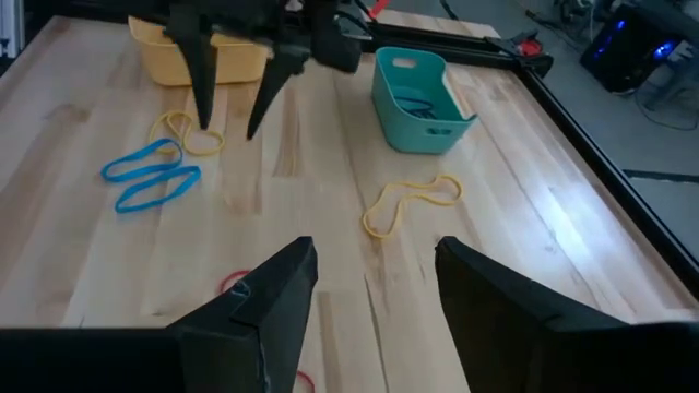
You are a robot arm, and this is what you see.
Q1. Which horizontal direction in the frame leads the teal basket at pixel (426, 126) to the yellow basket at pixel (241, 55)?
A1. left

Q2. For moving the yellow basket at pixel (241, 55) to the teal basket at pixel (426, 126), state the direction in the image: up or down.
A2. down

